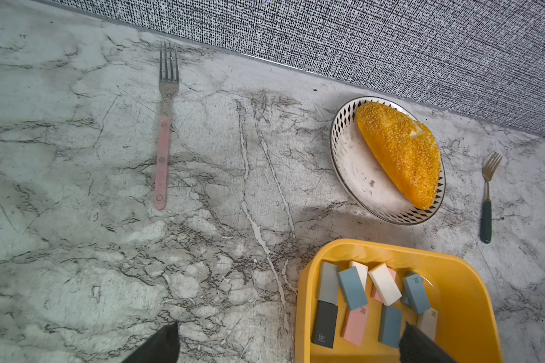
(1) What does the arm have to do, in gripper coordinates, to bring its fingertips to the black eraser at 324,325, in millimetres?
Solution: right: 46 millimetres; down: 140 millimetres; forward: 111 millimetres
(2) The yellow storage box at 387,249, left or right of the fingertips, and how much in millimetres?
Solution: right: 117 millimetres
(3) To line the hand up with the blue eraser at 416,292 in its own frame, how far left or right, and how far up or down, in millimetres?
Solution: right: 173 millimetres; down: 140 millimetres
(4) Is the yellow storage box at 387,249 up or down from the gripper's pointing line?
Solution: down
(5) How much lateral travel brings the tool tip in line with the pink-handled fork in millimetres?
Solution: left: 145 millimetres
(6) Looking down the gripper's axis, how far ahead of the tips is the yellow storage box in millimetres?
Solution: 148 millimetres
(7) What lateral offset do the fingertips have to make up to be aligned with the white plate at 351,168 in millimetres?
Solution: right: 102 millimetres
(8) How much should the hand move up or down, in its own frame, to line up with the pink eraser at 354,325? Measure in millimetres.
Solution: down: 152 millimetres
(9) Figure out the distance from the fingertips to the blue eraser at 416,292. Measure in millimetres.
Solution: 272 millimetres
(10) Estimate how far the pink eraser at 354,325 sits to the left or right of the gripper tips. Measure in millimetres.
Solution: right: 84 millimetres
